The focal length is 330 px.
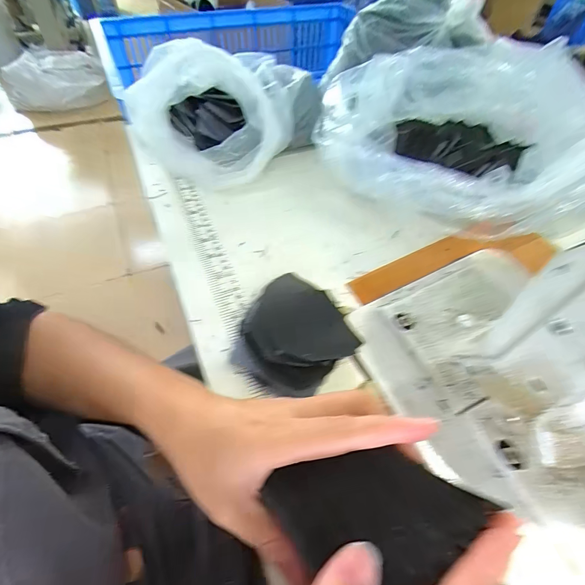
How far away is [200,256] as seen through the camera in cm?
34.2

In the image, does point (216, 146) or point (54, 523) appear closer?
point (54, 523)

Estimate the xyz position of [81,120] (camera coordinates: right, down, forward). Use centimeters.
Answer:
(-124.0, -100.9, 193.5)

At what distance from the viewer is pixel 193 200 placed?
0.397 meters

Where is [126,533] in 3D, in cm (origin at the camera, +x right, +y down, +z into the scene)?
(-12.2, 17.7, 24.1)

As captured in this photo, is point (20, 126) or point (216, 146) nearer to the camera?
point (216, 146)

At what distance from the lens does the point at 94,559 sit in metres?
0.200

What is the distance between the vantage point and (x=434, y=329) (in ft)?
0.881

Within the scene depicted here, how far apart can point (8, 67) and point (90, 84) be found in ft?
1.575

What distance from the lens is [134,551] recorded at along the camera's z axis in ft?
0.769

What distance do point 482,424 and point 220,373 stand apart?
19.2cm

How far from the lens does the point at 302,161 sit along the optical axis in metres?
0.451

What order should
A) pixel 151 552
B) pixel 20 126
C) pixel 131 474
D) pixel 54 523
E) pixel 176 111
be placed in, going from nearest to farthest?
pixel 54 523 → pixel 151 552 → pixel 131 474 → pixel 176 111 → pixel 20 126

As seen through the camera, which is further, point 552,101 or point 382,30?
point 382,30

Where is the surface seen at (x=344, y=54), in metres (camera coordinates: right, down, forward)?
(0.081, -0.370, 0.511)

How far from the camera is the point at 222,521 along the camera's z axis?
6.89 inches

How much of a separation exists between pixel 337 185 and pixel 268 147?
9.7 centimetres

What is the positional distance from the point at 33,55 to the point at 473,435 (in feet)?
8.985

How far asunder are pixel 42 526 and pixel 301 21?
1158mm

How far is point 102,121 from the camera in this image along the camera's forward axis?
193.5 centimetres

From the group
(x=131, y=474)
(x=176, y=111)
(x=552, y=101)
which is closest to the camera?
(x=131, y=474)

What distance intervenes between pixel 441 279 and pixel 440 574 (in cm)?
22.1

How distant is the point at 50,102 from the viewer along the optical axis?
6.535 ft
